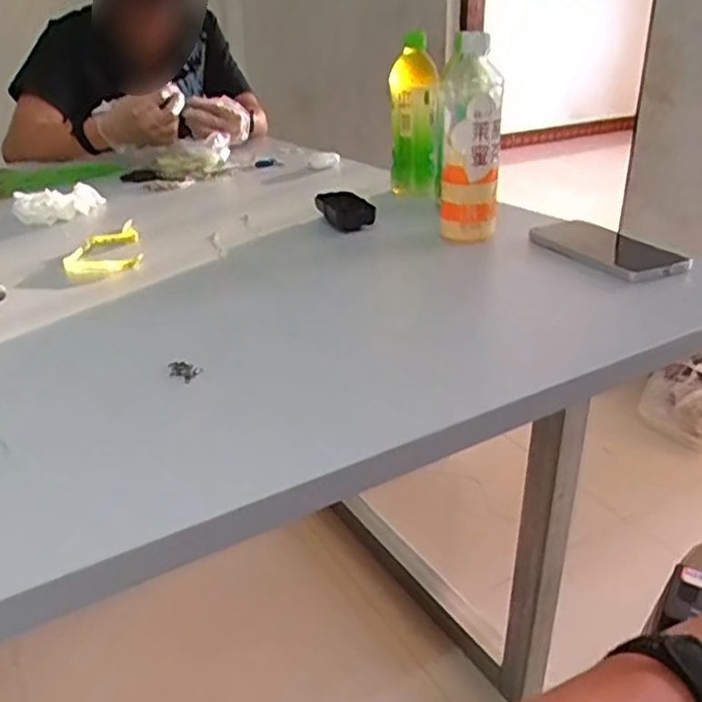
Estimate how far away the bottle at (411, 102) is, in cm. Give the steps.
Edge pixels: (413, 30), (413, 194)
True size ≈ 22.8 cm
Size in pixels = 194 - 30 = 164 px
Focal length ≈ 670 px
Depth = focal length × true size / size in pixels = 670 × 22.8 / 164 = 93.1 cm
